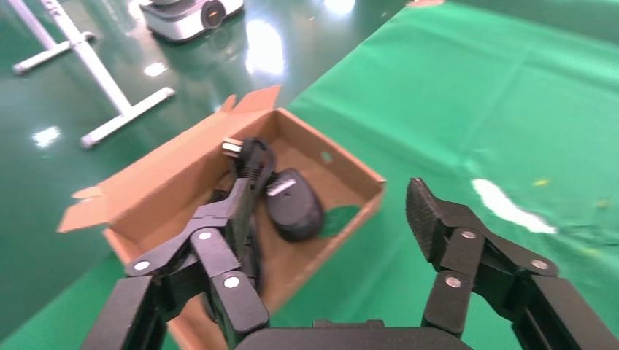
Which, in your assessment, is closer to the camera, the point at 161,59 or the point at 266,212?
the point at 266,212

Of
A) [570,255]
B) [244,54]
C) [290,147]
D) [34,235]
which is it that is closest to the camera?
[570,255]

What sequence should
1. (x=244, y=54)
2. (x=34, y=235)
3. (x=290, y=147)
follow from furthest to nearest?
(x=244, y=54) > (x=34, y=235) > (x=290, y=147)

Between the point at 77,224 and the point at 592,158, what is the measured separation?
2.066 feet

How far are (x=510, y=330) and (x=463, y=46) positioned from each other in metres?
0.458

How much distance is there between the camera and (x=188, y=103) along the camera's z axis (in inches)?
69.06

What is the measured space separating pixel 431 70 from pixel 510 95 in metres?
0.123

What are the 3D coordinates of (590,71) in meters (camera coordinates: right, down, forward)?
(0.436, -0.168, 0.491)

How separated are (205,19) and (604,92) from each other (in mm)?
2198

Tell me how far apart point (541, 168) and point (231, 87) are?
1.693m

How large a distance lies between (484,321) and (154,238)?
0.363m

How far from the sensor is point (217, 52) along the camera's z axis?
6.677ft

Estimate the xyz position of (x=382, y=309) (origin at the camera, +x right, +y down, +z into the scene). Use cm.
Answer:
(7.2, 13.0, 31.4)

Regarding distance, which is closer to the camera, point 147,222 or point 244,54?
point 147,222

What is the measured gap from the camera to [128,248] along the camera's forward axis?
1.088 ft

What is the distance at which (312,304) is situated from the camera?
320 millimetres

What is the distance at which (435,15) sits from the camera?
1.983 feet

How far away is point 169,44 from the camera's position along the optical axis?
6.879ft

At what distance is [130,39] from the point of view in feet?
7.072

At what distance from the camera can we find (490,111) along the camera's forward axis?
45.6cm

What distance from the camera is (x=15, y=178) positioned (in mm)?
1473

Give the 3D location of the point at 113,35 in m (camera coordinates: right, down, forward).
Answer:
(-1.373, -1.004, 2.196)
